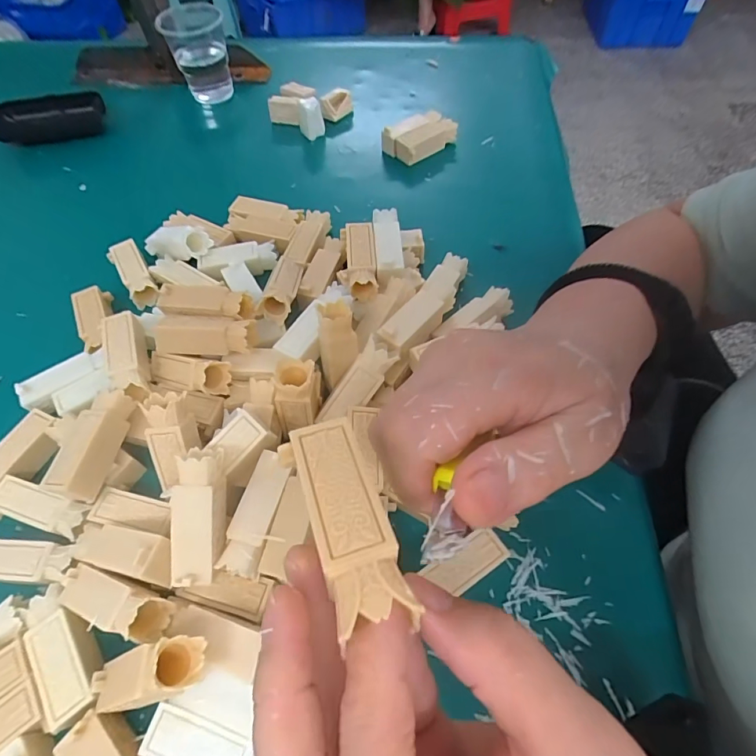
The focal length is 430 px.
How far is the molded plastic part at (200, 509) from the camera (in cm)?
20.8
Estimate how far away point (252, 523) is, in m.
0.215
